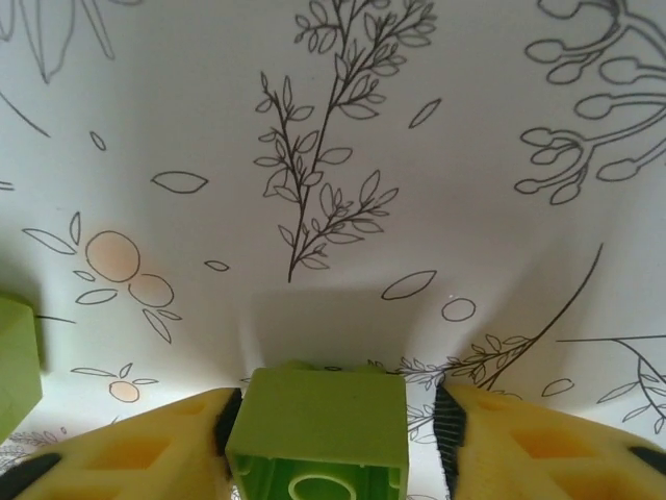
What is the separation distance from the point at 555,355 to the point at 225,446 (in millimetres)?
66

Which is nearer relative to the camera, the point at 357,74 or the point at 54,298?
the point at 357,74

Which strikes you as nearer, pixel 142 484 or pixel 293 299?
pixel 142 484

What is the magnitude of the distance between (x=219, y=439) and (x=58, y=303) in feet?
0.161

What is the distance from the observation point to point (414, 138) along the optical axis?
0.204 feet

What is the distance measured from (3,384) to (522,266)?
10.7 centimetres

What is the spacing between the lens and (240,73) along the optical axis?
0.060 m

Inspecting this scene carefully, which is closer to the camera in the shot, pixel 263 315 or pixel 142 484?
pixel 142 484

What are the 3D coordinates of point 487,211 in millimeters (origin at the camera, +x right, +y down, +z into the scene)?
(25, -6, 67)

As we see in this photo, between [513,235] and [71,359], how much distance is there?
0.105 metres

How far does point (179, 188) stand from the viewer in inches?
2.81

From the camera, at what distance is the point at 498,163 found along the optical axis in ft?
0.206

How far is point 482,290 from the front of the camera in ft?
0.246

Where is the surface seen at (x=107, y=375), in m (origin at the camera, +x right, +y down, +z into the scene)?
(-0.057, 0.031, 0.101)

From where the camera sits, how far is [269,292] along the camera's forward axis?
0.266ft

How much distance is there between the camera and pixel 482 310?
0.077 m

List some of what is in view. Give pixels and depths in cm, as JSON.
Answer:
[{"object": "light green brick", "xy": [317, 417], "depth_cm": 7.5}]

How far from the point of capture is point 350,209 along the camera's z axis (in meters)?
0.070
